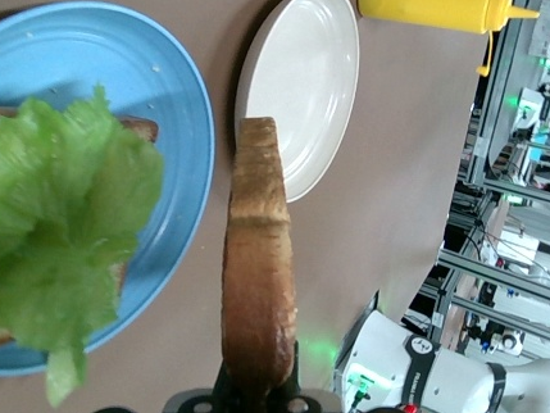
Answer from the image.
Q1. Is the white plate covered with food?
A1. No, it's empty.

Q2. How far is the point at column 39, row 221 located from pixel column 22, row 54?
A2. 79 mm

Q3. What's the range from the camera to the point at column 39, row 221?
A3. 230 mm

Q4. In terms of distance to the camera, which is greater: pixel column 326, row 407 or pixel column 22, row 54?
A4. pixel column 22, row 54

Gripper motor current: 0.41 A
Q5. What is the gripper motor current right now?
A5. The gripper motor current is 0.41 A.

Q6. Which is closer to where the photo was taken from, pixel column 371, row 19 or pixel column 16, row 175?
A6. pixel column 16, row 175

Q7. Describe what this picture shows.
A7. A gripper holds a slice of bread upright over a table with a blue plate of bread and lettuce, a white plate and a yellow squeeze bottle, with a white robot arm nearby.

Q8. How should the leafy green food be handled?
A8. Pinch it lightly, because it is soft and tears easily.

